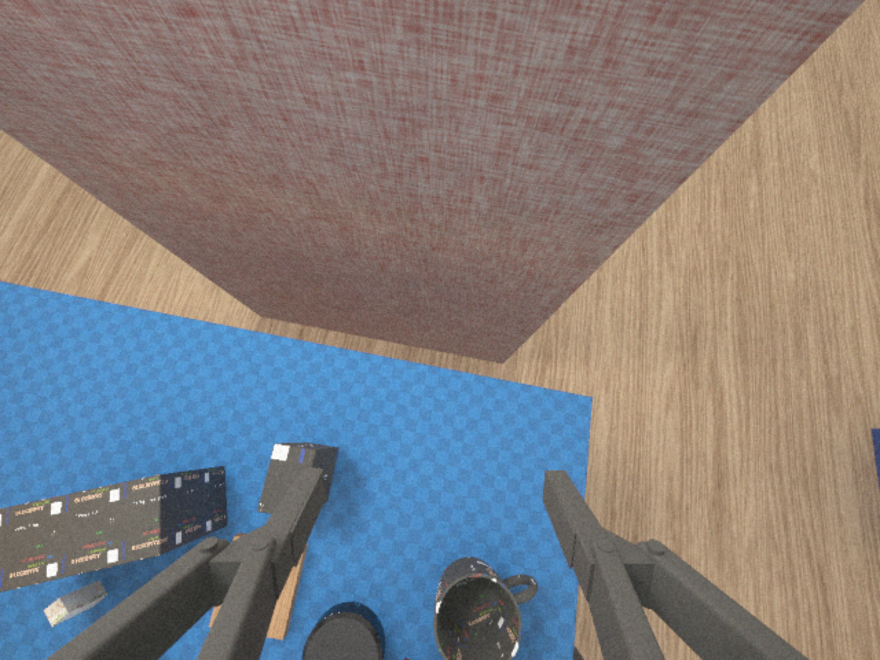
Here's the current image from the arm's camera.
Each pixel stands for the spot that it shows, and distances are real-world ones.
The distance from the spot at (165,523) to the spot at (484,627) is 354 millimeters.
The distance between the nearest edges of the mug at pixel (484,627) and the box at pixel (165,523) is 258 millimeters.
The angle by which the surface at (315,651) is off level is 1°.
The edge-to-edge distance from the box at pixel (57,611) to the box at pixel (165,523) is 26 millimeters.
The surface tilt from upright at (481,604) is 90°.
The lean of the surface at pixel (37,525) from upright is 90°.
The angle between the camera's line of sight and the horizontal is 74°.
